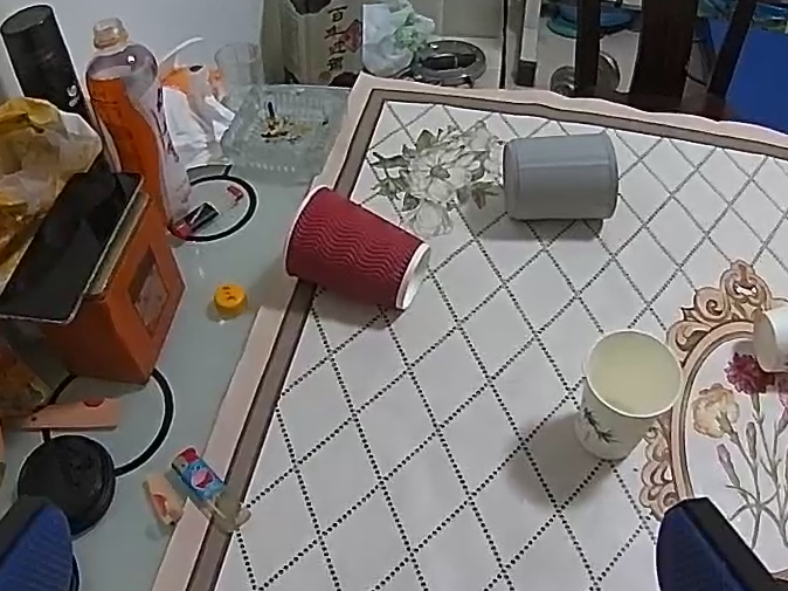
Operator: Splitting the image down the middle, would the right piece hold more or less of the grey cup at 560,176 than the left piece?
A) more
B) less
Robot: A)
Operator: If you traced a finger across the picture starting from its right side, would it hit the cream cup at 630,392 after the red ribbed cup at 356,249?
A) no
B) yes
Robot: A)
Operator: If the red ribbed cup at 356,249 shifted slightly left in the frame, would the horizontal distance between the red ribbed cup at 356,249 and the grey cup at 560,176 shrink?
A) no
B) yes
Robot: A)
